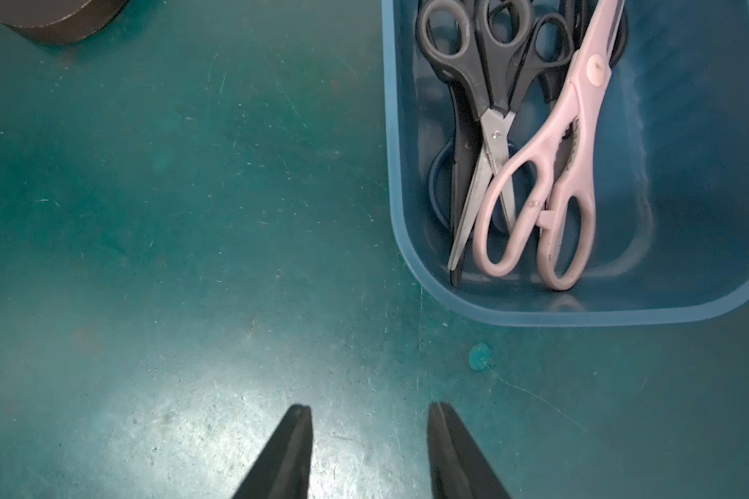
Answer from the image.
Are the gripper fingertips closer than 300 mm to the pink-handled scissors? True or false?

true

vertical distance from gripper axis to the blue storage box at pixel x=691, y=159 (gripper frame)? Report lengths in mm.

up 41 mm

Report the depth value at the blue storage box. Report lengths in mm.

182 mm

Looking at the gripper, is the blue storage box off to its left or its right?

right

